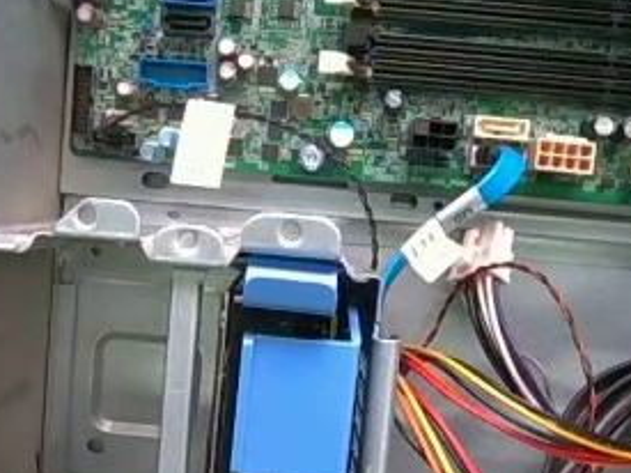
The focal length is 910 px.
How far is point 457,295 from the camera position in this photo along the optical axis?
30.9 centimetres

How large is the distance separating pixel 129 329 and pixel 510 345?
129mm

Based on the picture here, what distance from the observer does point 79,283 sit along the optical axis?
0.31 meters

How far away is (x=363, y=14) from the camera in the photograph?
293 mm

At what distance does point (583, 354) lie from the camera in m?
0.31

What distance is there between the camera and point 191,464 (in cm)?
16.4

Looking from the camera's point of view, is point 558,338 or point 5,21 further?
point 558,338

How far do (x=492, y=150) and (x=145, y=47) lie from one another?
0.12 meters

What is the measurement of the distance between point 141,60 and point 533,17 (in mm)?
125

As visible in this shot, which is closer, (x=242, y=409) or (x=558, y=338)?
(x=242, y=409)

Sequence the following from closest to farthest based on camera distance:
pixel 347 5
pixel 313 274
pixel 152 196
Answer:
1. pixel 313 274
2. pixel 347 5
3. pixel 152 196

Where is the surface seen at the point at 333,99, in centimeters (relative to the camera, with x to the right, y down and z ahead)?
(0.6, -4.4, 29.6)

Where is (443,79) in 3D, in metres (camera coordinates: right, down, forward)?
(0.040, -0.049, 0.294)

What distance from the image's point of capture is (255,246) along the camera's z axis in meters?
0.16

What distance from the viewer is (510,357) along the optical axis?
0.927 ft

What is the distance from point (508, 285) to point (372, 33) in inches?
3.73

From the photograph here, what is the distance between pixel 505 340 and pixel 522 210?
0.05m

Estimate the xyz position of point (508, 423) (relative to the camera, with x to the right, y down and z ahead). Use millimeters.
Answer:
(52, 51, 245)

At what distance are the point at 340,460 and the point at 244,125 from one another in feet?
0.52

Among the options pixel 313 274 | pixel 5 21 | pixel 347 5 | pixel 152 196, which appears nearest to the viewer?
pixel 313 274

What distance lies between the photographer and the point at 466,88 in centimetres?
29.4

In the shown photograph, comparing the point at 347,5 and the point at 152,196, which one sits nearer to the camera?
the point at 347,5

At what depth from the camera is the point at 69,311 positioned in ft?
1.02
